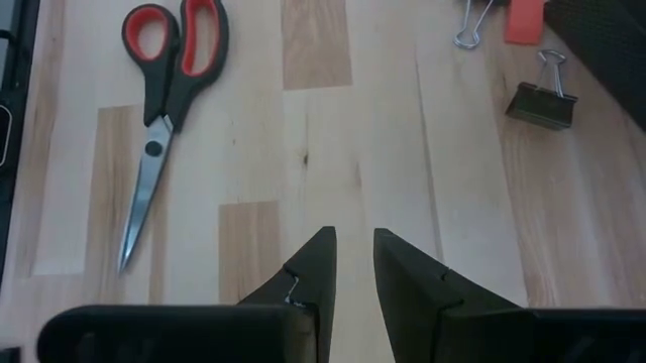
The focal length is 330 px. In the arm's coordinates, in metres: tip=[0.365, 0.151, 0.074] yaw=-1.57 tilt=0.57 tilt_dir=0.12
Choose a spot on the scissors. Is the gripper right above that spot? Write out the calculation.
Scissors: pixel (176, 84)
Spot straight below the gripper: (353, 244)
Gap right in the picture ~ -0.115 m
Gap up in the picture ~ 0.104 m
Picture right, in the arm's axes = (cos(yaw), sin(yaw)) = (cos(-1.57), sin(-1.57)) = (0.001, -1.000)
Picture up, in the arm's axes = (-sin(yaw), cos(yaw)) = (1.000, 0.001)
Move = gap right * picture right + gap up * picture up = -0.115 * (0.001, -1.000) + 0.104 * (1.000, 0.001) = (0.104, 0.115) m
Goal = tip + move = (0.365, 0.151) + (0.104, 0.115) = (0.469, 0.266) m
Length of the move = sqrt(0.104**2 + 0.115**2) = 0.155 m
Lined up (within 0.02 m)? 0.155 >= 0.02, so no
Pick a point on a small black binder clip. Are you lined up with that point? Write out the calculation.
Small black binder clip: pixel (541, 106)
Spot straight below the gripper: (353, 244)
Gap right in the picture ~ 0.112 m
Gap up in the picture ~ 0.080 m
Picture right, in the arm's axes = (cos(yaw), sin(yaw)) = (cos(-1.57), sin(-1.57)) = (0.001, -1.000)
Picture up, in the arm's axes = (-sin(yaw), cos(yaw)) = (1.000, 0.001)
Move = gap right * picture right + gap up * picture up = 0.112 * (0.001, -1.000) + 0.080 * (1.000, 0.001) = (0.080, -0.112) m
Goal = tip + move = (0.365, 0.151) + (0.080, -0.112) = (0.445, 0.039) m
Length of the move = sqrt(0.080**2 + (-0.112)**2) = 0.138 m
Lined up (within 0.02 m)? 0.138 >= 0.02, so no
